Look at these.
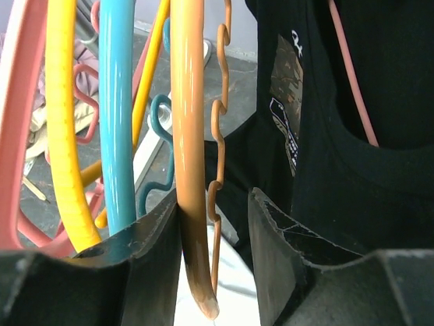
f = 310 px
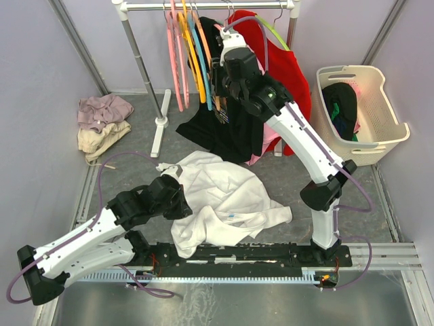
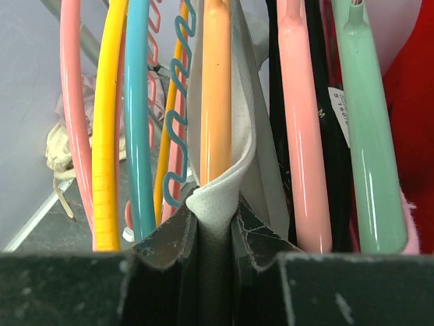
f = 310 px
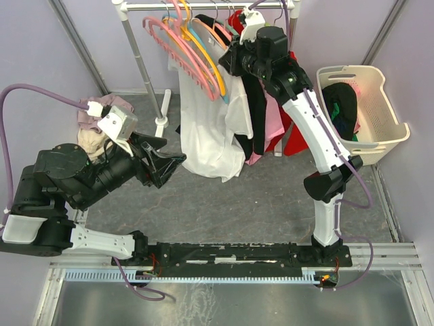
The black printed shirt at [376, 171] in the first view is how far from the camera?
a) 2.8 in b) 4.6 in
b)
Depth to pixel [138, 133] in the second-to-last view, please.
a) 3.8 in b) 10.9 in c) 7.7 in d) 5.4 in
d)
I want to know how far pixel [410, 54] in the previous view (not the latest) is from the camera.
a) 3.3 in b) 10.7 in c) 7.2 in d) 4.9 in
b)
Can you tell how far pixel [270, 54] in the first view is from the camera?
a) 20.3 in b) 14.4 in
b)
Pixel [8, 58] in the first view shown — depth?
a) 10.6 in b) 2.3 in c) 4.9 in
c)
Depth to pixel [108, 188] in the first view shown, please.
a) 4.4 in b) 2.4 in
a)
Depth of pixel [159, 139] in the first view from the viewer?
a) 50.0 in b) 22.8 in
b)
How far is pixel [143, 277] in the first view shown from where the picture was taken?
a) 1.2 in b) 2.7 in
b)
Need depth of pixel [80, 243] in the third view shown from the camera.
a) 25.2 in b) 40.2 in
a)
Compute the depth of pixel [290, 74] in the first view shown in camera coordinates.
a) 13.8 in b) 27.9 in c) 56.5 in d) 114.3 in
a)
